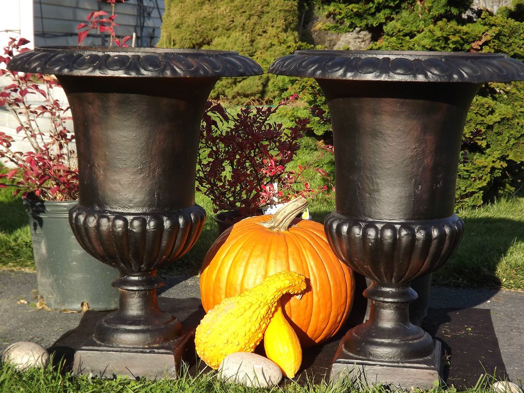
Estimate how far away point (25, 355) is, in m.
2.705
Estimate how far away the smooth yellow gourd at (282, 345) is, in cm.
269.5
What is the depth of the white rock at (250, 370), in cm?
253.3
